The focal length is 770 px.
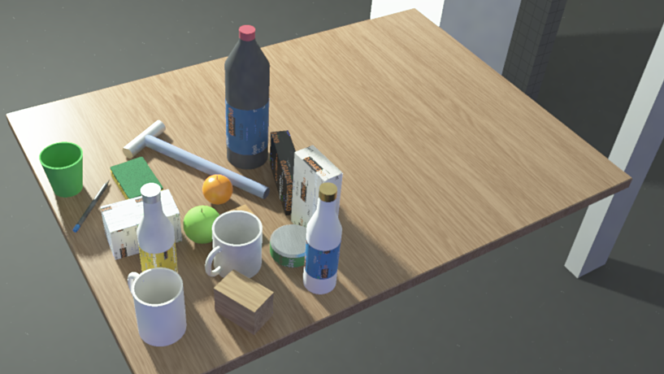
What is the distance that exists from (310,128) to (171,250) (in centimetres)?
54.6

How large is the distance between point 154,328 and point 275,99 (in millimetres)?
723

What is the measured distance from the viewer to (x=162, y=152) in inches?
63.67

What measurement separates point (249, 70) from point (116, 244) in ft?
1.322

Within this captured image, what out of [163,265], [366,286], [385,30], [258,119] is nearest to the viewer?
[163,265]

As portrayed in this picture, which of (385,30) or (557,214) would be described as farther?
(385,30)

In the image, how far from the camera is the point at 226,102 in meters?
1.528

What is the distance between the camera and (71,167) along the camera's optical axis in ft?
4.786

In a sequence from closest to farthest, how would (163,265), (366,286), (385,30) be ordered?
(163,265), (366,286), (385,30)

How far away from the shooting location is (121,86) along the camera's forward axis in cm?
179.6

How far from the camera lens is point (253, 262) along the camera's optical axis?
1.375m

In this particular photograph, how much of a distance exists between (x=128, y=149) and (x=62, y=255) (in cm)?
117.3

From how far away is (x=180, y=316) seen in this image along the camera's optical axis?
1257 mm

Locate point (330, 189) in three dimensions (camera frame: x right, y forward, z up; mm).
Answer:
(-3, 1247, -3)

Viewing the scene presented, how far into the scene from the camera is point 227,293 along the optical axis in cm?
128.8

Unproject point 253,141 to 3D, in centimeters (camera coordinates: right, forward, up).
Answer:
(-15.9, 156.7, 9.2)

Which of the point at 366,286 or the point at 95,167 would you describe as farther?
the point at 95,167

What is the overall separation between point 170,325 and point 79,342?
1253mm

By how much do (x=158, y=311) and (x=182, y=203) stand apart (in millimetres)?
352

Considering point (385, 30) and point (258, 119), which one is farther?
point (385, 30)

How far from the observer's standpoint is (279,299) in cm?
136.6

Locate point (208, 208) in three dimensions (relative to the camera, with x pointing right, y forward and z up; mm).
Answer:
(-230, 1431, -40)

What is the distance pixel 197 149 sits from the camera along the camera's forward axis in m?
1.651
